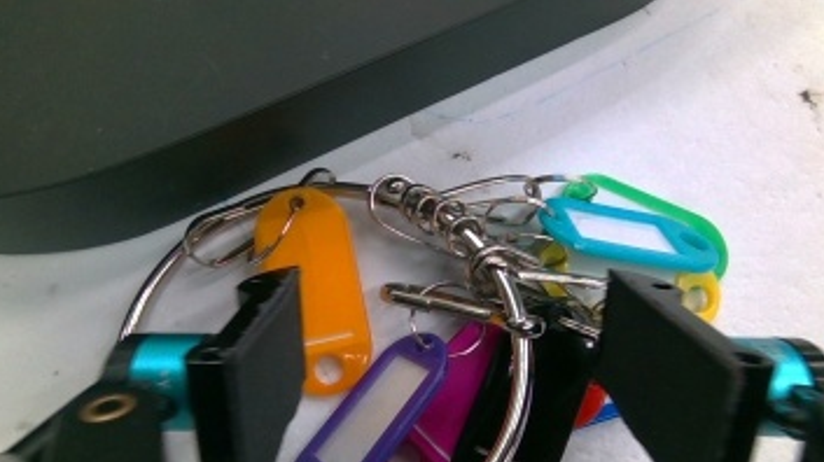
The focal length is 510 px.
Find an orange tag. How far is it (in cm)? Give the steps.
Pixel: (311, 248)
Opposite edges: (289, 192), (348, 389)
Apparent size = √((348 - 289)² + (389 - 192)²) = 206 px
Actual size ≈ 4.9 cm
Depth = focal length · actual size / apparent size = 510 · 4.9 / 206 = 12.1 cm
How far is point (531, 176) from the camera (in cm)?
14.0
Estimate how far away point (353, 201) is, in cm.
13.2
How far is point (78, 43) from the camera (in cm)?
13.7
